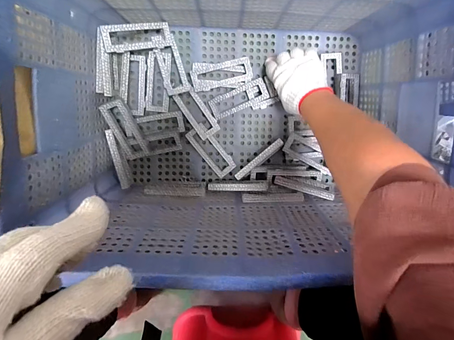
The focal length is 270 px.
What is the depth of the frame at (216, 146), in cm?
54.6
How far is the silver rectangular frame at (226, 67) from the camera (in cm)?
51.5
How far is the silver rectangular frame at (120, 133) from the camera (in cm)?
50.3
